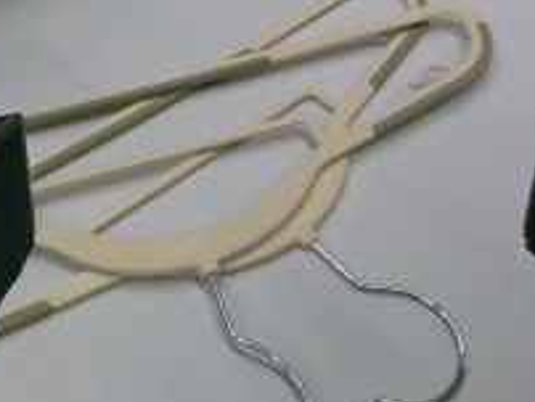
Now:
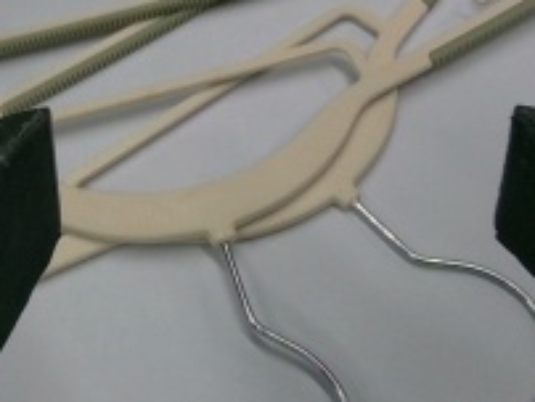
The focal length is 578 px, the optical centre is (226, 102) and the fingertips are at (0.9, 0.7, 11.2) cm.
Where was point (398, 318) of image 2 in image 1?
[346, 331]
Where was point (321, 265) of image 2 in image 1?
[287, 292]
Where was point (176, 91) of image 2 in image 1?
[171, 157]
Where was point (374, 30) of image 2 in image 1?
[331, 107]
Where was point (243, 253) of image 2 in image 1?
[226, 283]
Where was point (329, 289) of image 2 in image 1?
[293, 310]
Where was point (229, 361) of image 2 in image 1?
[212, 366]
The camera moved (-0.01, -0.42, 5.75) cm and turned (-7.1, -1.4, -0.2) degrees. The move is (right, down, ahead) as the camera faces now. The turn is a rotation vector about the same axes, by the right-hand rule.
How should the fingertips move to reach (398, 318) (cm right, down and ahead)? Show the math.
Same point in image 1: (346, 331)
Lens distortion: small
Without the rotation = (346, 331) rotated by (7.1, 1.4, 0.2) degrees = (355, 253)
Parallax in y = 253 − 318 = -65 px
Pixels from centre = 253 − 102 = 151 px
Depth = (focal length × move down − pixels from centre × move ahead) ÷ parallax = (578 × (-0.42) − 151 × 5.75) ÷ (-65) = (-242.76 − 868.25) ÷ (-65) = -1111.01 ÷ (-65) = 17.1 cm
Right of the camera = (x − centre x) × depth ÷ focal length = (398 − 226) × 17.1 ÷ 578 = 5.1 cm
Down from the camera = (y − centre y) × depth ÷ focal length = (318 − 102) × 17.1 ÷ 578 = 6.4 cm
From the fingertips = (right, down, depth) − fingertips = (5.1, 6.4, 17.1) − (0.9, 0.7, 11.2) = (4.2, 5.7, 5.9) cm
Is that point where the fingertips would close? no
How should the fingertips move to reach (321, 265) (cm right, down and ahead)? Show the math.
Same point in image 1: (287, 292)
Lens distortion: small
Without the rotation = (287, 292) rotated by (7.1, 1.4, 0.2) degrees = (299, 216)
Parallax in y = 216 − 265 = -49 px
Pixels from centre = 216 − 102 = 114 px
Depth = (focal length × move down − pixels from centre × move ahead) ÷ parallax = (578 × (-0.42) − 114 × 5.75) ÷ (-49) = (-242.76 − 655.5) ÷ (-49) = -898.26 ÷ (-49) = 18.3 cm
Right of the camera = (x − centre x) × depth ÷ focal length = (321 − 226) × 18.3 ÷ 578 = 3.0 cm
Down from the camera = (y − centre y) × depth ÷ focal length = (265 − 102) × 18.3 ÷ 578 = 5.2 cm
From the fingertips = (right, down, depth) − fingertips = (3.0, 5.2, 18.3) − (0.9, 0.7, 11.2) = (2.1, 4.5, 7.1) cm
Is that point where the fingertips would close? no
